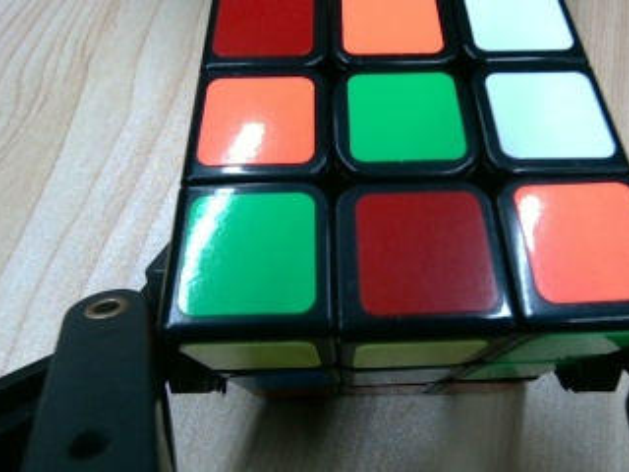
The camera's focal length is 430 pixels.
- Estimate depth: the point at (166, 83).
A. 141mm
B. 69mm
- A
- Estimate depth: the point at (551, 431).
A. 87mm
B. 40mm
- A
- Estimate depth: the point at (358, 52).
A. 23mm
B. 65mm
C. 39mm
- B
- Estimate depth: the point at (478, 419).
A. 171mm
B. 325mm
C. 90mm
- C
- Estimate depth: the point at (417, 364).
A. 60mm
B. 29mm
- A
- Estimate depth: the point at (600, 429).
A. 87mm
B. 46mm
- A
